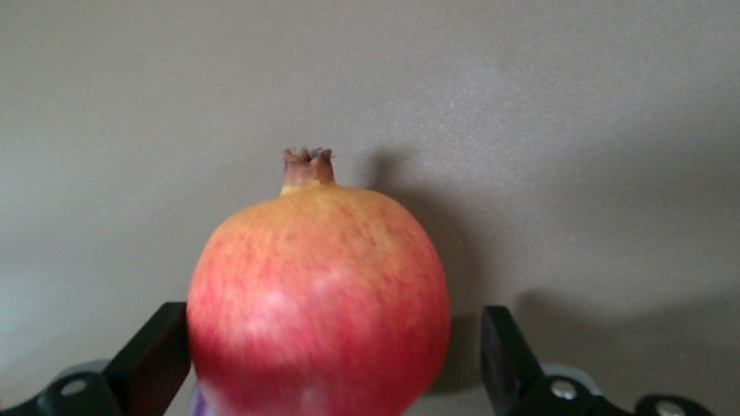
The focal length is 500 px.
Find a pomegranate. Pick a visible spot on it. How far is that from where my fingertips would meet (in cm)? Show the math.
Where the fingertips would meet: pixel (340, 317), depth ~ 16.4 cm
Pomegranate: pixel (320, 304), depth ~ 12.0 cm
Forward = object depth - fingertip depth = 12.0 - 16.4 = -4.4 cm
Right of the fingertips ~ -0.2 cm
Down from the fingertips ~ -1.9 cm
Distance = sqrt(forward**2 + right**2 + down**2) = sqrt((-4.4)**2 + (-0.2)**2 + (-1.9)**2) = 4.8 cm
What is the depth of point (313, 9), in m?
0.200
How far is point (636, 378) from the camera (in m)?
0.149
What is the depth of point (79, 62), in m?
0.258
